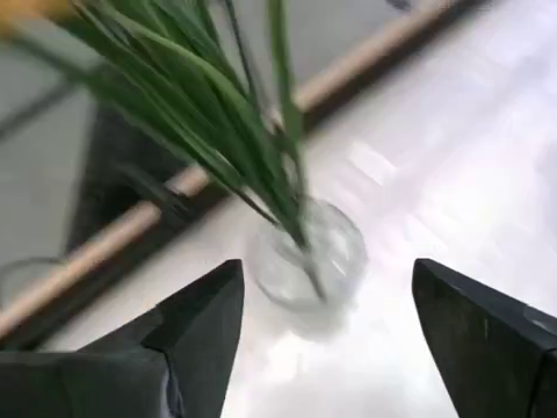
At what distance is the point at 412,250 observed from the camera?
10.88 inches

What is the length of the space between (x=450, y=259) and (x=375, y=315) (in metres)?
0.070

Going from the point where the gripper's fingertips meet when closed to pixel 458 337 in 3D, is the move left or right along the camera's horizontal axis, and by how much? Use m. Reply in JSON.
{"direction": "right", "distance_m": 0.025}

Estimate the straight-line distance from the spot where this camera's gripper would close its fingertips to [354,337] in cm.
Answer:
16.6

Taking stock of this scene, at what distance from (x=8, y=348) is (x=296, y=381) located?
0.199 metres

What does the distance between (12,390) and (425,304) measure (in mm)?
88

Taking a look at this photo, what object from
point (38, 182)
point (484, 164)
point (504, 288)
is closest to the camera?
point (504, 288)

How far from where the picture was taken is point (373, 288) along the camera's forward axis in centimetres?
26.8

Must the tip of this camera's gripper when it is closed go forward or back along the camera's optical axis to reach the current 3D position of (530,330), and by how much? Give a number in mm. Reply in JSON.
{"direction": "back", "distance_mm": 46}

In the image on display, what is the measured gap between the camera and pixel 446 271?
95 mm

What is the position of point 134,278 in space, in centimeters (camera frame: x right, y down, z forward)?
(-11.0, 5.3, 29.0)

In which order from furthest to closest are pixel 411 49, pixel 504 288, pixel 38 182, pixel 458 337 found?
1. pixel 38 182
2. pixel 411 49
3. pixel 504 288
4. pixel 458 337

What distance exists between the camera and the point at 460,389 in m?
0.080

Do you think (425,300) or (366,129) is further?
(366,129)

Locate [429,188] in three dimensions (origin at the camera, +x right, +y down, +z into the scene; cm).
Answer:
(12.1, -1.6, 29.5)

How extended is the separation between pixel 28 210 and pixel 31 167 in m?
0.164

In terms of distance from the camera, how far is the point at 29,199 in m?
1.267

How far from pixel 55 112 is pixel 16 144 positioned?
0.567 feet

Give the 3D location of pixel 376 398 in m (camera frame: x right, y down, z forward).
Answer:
(0.064, 0.123, 0.239)

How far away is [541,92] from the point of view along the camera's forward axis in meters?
0.322

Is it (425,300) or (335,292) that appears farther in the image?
(335,292)

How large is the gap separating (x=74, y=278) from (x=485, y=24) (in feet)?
1.405

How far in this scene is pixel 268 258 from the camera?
0.937 ft

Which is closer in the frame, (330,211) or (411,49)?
(330,211)

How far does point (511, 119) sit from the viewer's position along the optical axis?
1.030 ft

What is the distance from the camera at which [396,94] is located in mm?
336

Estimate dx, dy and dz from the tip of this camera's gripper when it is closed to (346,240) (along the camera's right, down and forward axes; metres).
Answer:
(0.037, 0.004, 0.176)
